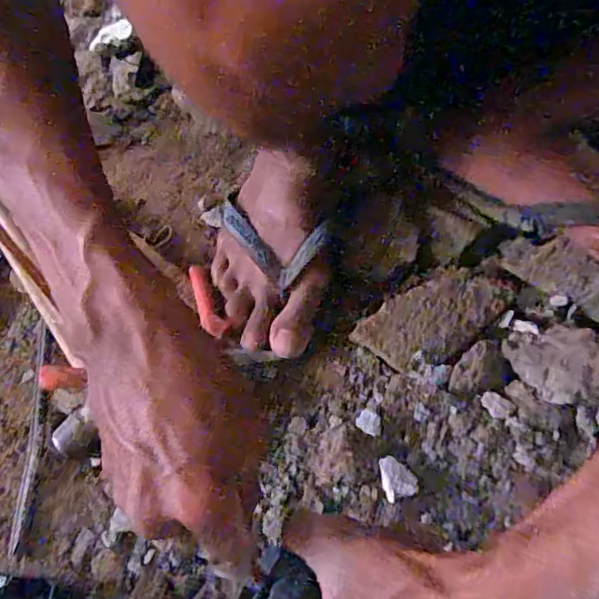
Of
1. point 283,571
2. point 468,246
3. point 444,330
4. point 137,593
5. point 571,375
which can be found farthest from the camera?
point 468,246

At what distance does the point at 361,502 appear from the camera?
0.36 metres

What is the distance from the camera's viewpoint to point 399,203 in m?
0.49

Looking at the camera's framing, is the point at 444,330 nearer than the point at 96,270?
No

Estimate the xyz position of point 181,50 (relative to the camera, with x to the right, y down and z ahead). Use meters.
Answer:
(-0.095, -0.202, 0.425)

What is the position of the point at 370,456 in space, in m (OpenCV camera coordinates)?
(0.045, 0.103, 0.383)

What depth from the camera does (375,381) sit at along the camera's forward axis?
1.378ft

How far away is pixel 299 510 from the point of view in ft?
1.19

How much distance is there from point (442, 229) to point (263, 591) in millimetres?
327

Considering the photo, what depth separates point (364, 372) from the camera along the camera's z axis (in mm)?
425

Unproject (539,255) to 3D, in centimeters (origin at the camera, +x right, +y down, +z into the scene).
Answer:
(18.6, -3.6, 46.4)

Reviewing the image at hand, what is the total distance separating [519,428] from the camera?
0.40 meters

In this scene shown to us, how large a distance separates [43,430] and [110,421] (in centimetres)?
19.7

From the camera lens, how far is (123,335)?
0.24 m

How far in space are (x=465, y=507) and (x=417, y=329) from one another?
0.13 m

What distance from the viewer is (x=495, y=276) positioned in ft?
1.55

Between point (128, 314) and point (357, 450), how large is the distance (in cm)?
20.4

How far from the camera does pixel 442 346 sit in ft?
1.41

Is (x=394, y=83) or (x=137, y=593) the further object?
(x=394, y=83)

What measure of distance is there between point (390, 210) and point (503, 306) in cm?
11.9

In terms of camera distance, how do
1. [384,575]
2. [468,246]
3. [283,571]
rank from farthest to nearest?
[468,246], [283,571], [384,575]

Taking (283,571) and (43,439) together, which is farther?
(43,439)

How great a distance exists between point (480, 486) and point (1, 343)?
0.39 m
